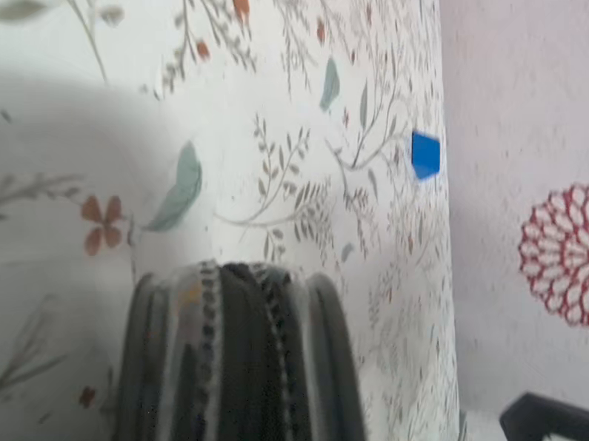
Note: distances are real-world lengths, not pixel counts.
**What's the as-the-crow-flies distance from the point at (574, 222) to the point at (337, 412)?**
66.9 centimeters

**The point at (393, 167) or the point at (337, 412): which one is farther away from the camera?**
the point at (393, 167)

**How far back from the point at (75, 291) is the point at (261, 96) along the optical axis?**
6.8 centimeters

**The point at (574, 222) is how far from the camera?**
65.5 centimeters

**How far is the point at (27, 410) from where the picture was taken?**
8.5 centimeters

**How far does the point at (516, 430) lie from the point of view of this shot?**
24.2 centimeters

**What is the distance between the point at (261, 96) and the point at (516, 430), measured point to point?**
18.1 centimeters

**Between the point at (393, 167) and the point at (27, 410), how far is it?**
25.3 centimeters

